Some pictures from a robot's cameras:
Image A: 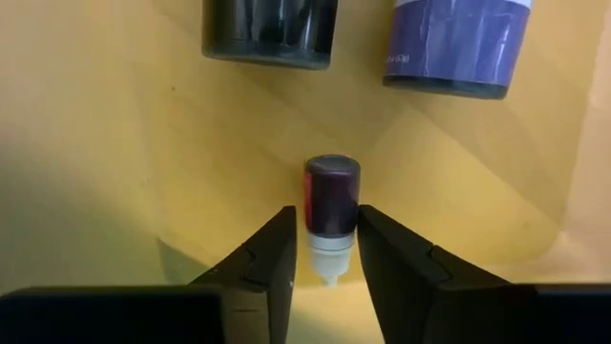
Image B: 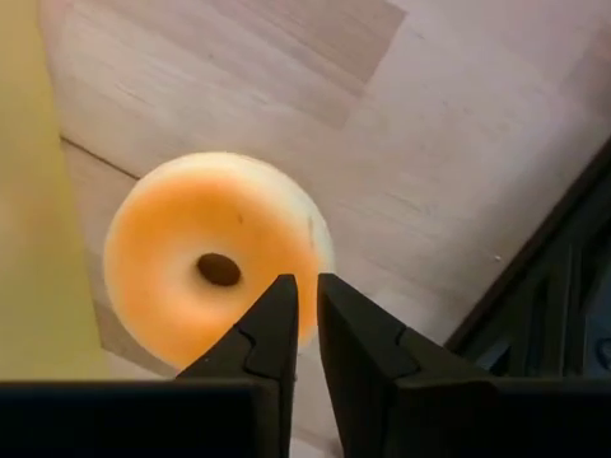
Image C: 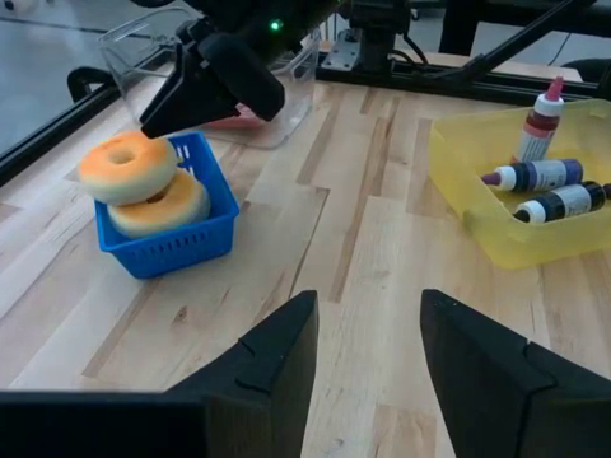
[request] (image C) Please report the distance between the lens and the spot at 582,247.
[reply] about 391 mm
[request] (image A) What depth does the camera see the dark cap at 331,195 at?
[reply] about 100 mm
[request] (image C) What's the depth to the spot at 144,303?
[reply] about 362 mm
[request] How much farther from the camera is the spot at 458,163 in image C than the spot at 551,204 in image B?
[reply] 255 mm
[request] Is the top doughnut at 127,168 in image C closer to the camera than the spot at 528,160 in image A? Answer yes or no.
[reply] no
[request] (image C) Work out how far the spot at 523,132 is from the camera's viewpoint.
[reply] about 466 mm
